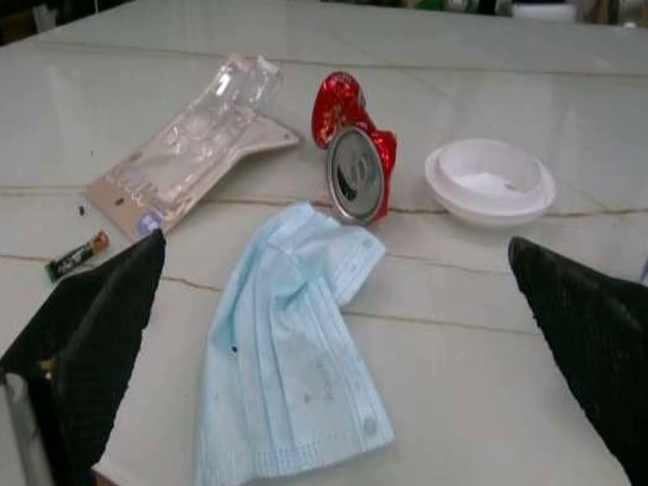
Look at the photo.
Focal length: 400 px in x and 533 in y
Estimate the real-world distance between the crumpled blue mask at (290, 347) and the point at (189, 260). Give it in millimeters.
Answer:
Taking depth into account, the crumpled blue mask at (290, 347) and the point at (189, 260) are 94 mm apart.
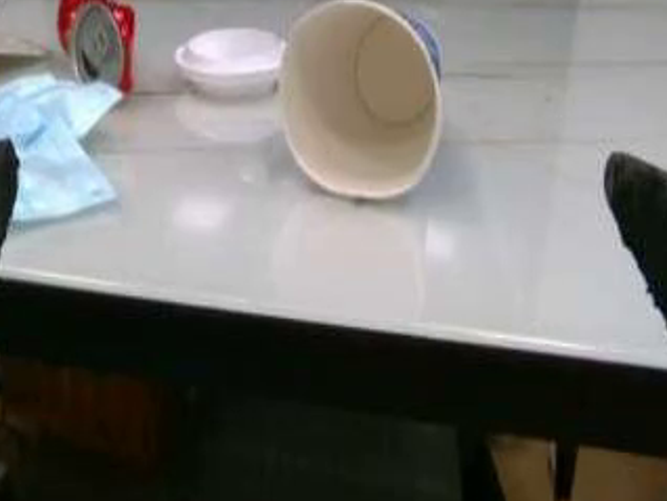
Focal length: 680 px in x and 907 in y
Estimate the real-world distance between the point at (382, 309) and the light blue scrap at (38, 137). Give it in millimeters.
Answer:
Taking depth into account, the point at (382, 309) and the light blue scrap at (38, 137) are 229 mm apart.
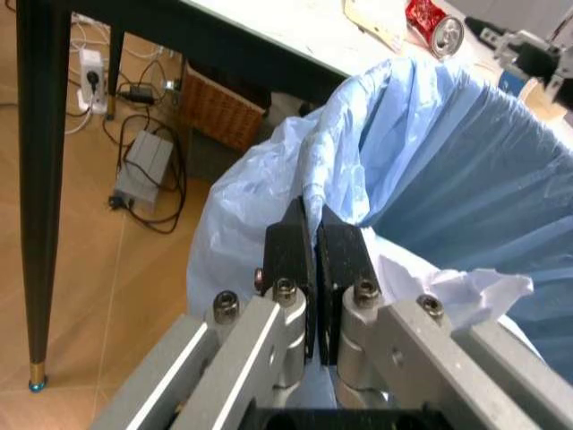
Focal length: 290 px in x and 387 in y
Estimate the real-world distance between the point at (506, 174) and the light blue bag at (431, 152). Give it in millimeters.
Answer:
Taking depth into account, the point at (506, 174) and the light blue bag at (431, 152) are 55 mm apart.
